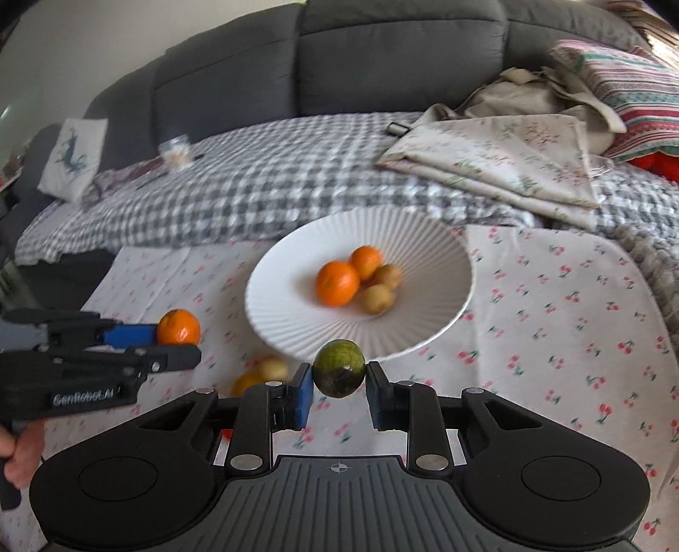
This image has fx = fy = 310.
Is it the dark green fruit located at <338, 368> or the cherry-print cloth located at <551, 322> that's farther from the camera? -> The cherry-print cloth
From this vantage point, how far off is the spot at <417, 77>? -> 63.8 cm
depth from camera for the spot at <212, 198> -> 45.9 cm
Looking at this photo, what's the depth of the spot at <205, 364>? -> 29.3 cm
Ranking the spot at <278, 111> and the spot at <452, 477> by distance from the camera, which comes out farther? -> The spot at <278, 111>
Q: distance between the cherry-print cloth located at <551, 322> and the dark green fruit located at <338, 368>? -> 22.8 cm
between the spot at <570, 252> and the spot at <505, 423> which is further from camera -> The spot at <570, 252>
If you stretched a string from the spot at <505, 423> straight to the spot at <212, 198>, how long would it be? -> 49.6 cm
